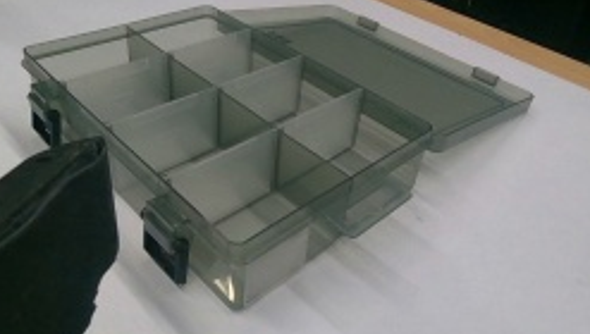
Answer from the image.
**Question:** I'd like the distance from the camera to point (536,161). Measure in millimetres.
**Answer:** Approximately 323 millimetres

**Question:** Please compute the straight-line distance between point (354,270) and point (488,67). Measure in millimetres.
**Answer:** Approximately 257 millimetres

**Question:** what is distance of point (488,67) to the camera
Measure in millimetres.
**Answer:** Approximately 420 millimetres

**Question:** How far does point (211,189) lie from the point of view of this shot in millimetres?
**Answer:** Approximately 240 millimetres

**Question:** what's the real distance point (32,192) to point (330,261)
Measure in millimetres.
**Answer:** Approximately 187 millimetres

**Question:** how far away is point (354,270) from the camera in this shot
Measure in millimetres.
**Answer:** Approximately 242 millimetres

